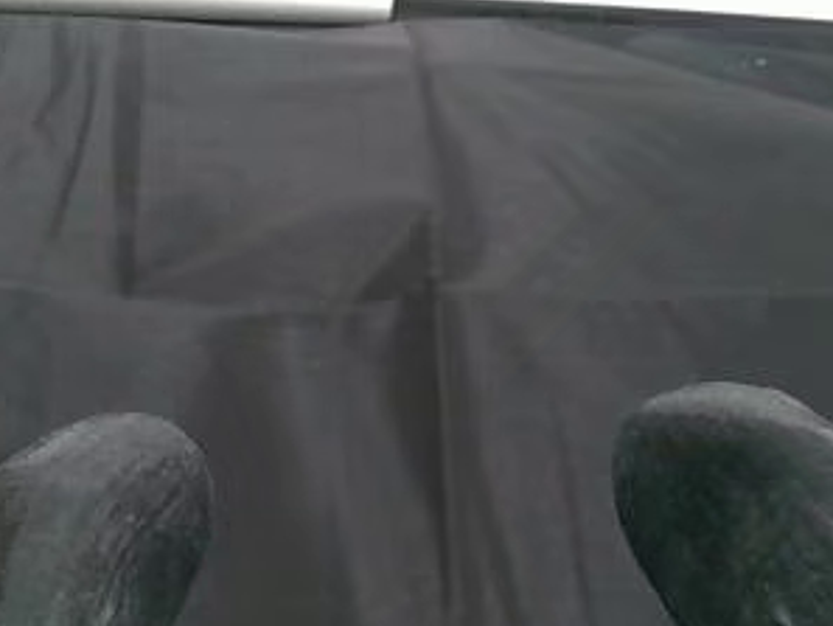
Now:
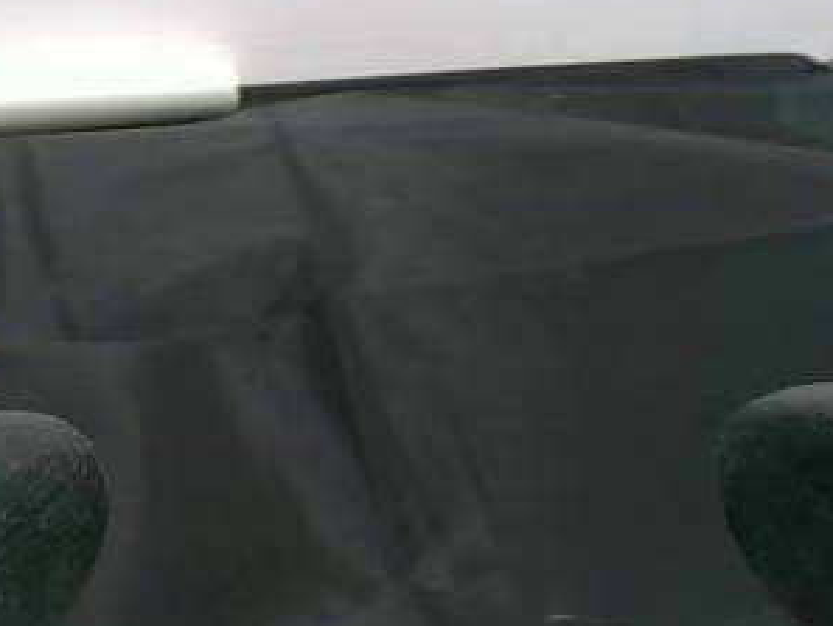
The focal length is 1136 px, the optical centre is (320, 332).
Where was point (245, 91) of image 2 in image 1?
[399, 0]
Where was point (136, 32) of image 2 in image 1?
out of view
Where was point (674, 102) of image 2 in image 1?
out of view
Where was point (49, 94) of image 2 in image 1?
out of view
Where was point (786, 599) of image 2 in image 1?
on the gripper
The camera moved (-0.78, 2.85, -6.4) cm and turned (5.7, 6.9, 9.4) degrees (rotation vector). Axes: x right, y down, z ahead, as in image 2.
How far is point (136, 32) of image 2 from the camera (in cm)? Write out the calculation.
Same point in image 1: out of view, so can't triangulate
Depth ≈ 55.2 cm
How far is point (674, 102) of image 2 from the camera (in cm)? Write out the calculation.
Same point in image 1: out of view, so can't triangulate
Depth ≈ 55.5 cm
